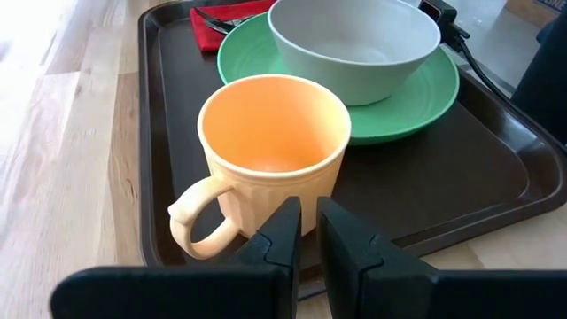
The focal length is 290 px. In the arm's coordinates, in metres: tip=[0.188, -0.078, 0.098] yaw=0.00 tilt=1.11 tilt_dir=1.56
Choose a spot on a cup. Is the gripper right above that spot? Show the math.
Cup: pixel (275, 120)
Spot straight below the gripper: (298, 296)
Gap right in the image ≈ -0.017 m
Gap up in the image ≈ 0.104 m
Image right, in the arm's axes = (cos(yaw), sin(yaw)) = (cos(0.00), sin(0.00)) = (1.000, 0.000)
Image up, in the arm's axes = (-sin(yaw), cos(yaw)) = (0.000, 1.000)
Move = gap right * image right + gap up * image up = -0.017 * (1.000, 0.000) + 0.104 * (0.000, 1.000) = (-0.017, 0.104) m
Target = tip + move = (0.188, -0.078) + (-0.017, 0.104) = (0.171, 0.026) m
Distance to move = sqrt((-0.017)^2 + 0.104^2) = 0.105 m
Lined up (within 0.02 m)? 0.105 >= 0.02, so no
